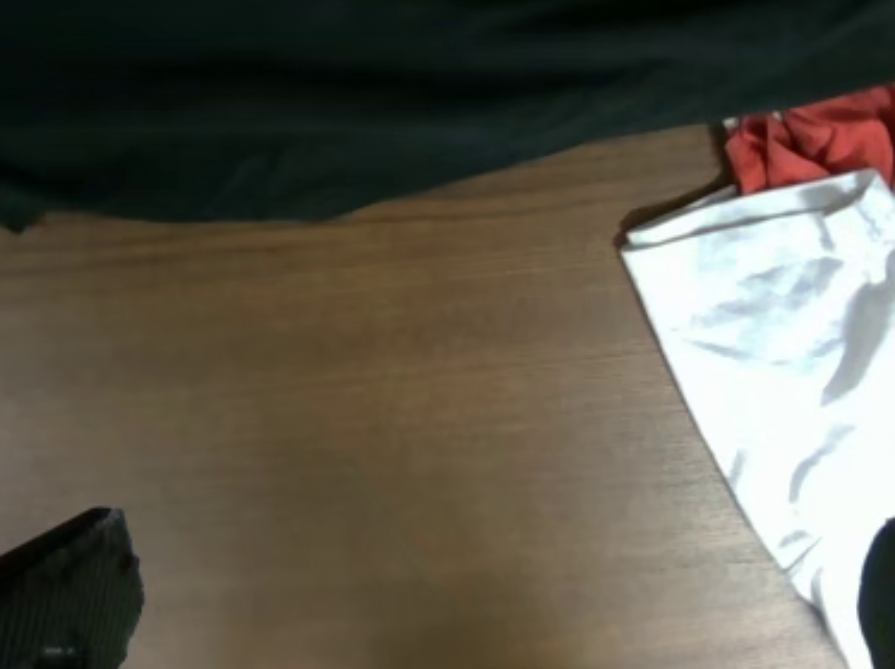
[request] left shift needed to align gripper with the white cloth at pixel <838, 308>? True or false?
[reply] false
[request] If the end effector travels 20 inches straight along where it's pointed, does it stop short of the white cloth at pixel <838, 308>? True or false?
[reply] false
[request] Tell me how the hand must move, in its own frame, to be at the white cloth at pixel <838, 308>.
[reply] right: 5.7 inches; down: 3.2 inches; forward: 8.8 inches
